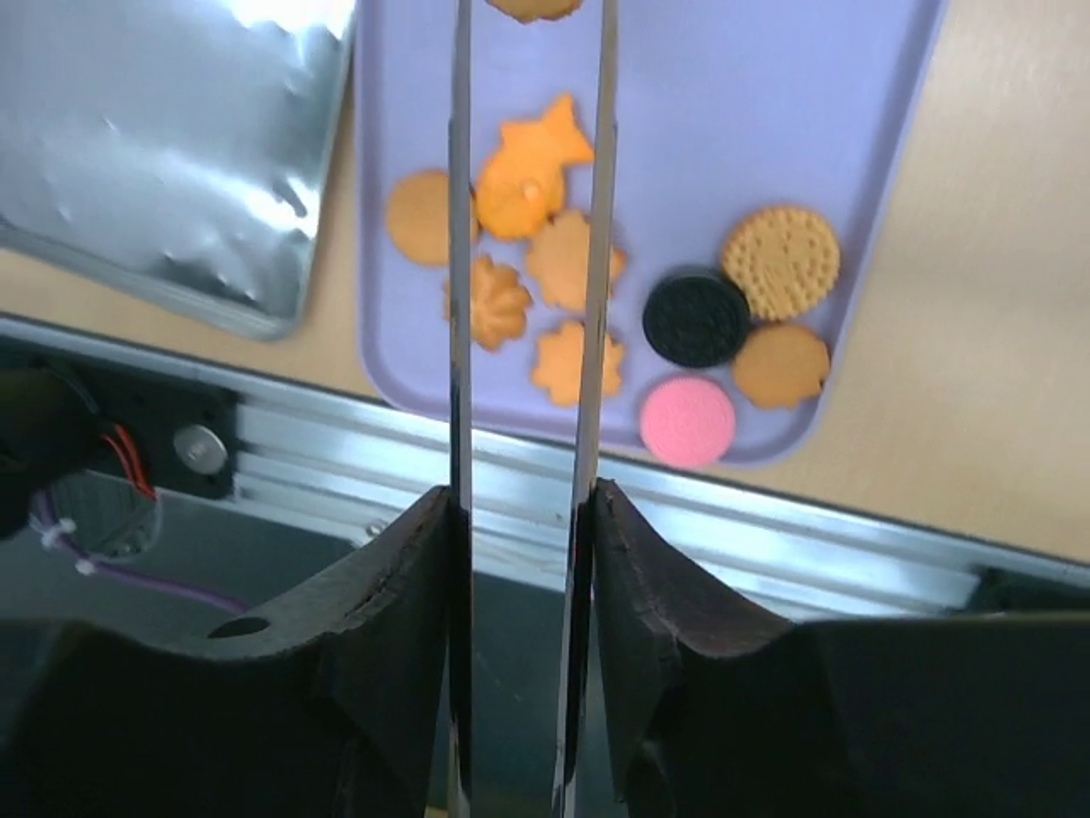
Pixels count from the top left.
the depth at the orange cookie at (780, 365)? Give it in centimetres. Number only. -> 29
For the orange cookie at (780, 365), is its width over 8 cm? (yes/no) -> no
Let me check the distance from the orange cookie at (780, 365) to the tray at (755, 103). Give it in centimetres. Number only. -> 11
